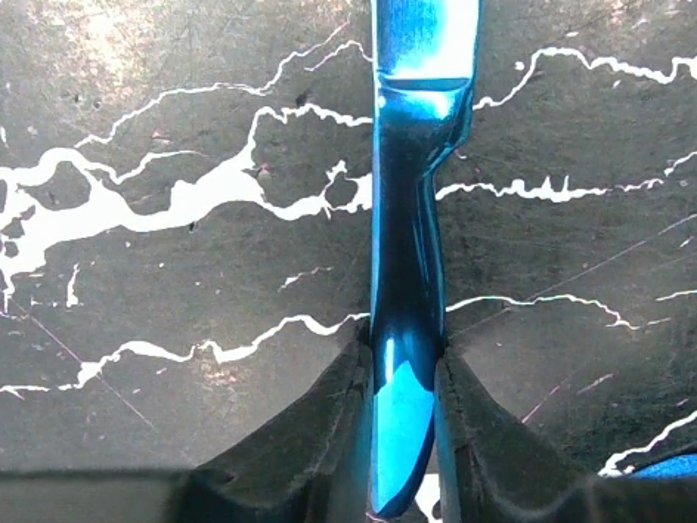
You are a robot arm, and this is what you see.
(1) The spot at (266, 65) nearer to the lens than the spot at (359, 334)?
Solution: Yes
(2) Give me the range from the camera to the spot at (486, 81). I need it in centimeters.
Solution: 12.2 centimeters
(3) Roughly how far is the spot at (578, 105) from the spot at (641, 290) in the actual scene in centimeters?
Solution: 4.6 centimeters
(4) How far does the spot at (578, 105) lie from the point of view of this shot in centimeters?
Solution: 12.2 centimeters
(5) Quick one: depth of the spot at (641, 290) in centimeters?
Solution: 13.9 centimeters
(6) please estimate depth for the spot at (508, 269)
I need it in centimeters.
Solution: 13.9 centimeters
